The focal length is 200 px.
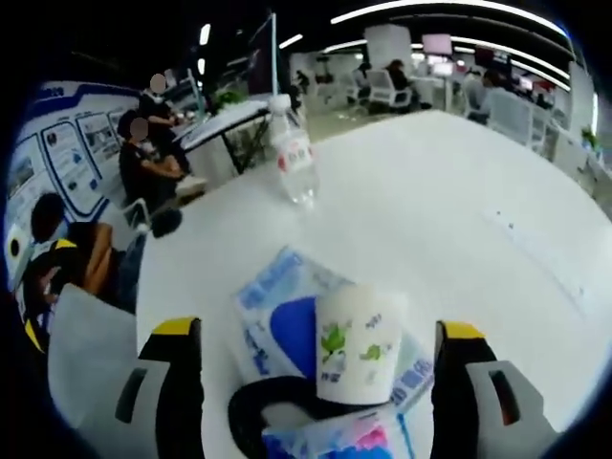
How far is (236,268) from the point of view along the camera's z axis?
26.8 cm

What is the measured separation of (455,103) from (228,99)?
4144 mm

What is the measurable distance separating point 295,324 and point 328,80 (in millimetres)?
4705

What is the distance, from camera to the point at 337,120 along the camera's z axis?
122.08 inches

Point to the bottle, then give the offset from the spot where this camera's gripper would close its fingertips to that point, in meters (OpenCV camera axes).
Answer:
(292, 163), offset (-0.046, -0.156, 0.153)

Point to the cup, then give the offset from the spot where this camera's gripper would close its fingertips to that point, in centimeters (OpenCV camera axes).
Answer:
[359, 339], offset (1.6, 1.2, -1.5)

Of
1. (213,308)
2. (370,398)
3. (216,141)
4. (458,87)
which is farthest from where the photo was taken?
(458,87)

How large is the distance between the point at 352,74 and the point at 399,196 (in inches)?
142.84

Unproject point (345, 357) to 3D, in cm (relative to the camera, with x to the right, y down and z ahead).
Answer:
(1.9, 7.8, 10.9)

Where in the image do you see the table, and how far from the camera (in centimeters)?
(220, 239), 31.9 centimeters

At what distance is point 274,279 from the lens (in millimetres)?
229

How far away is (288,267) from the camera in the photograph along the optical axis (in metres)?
0.23

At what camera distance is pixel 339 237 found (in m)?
0.27

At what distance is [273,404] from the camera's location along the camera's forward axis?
0.13 m

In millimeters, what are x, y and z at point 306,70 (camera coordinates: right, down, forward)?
(-209, -3585, 3416)

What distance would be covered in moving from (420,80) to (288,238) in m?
3.46

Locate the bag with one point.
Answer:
(335, 445)

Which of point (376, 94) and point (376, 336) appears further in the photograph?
point (376, 94)

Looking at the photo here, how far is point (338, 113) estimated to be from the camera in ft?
11.53

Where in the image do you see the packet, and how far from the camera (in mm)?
(268,306), 210 mm

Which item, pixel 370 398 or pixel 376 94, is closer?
pixel 370 398

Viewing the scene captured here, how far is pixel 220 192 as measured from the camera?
1.453ft
